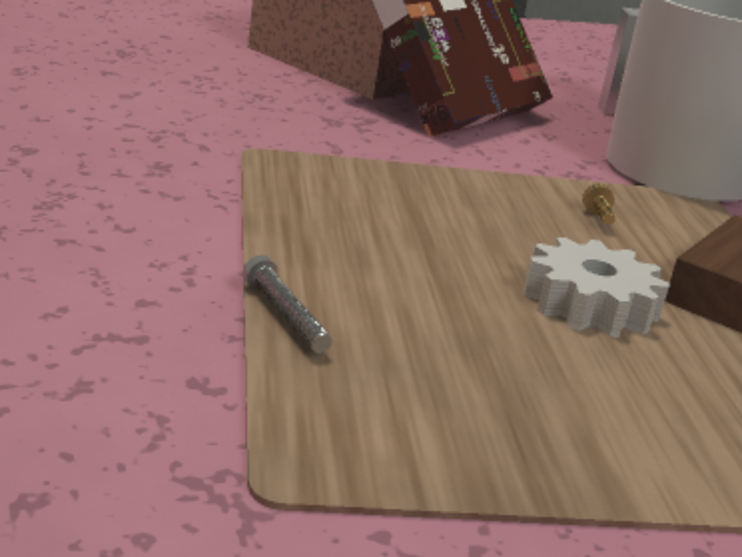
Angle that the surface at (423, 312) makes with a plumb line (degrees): 90°
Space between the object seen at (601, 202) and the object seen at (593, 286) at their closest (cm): 4.6 cm
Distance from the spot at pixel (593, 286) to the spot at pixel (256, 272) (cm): 12.6 cm
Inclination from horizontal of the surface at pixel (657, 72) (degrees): 89°
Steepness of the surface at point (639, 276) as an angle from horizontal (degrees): 1°
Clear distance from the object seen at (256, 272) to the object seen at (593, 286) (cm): 9.4 cm
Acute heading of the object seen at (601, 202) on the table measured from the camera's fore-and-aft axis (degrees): 6°
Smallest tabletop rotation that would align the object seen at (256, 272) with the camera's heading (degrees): 33°
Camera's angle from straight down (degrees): 64°
